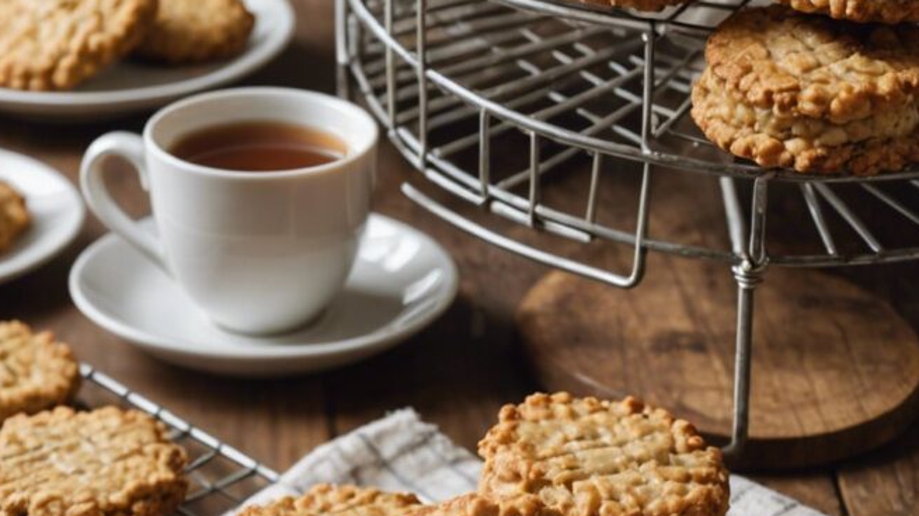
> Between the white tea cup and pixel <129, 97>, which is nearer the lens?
the white tea cup
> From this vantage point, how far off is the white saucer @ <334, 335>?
115.9 cm
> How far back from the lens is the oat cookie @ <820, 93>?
101.5 cm
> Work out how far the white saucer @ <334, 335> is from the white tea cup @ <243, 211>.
6.5 cm
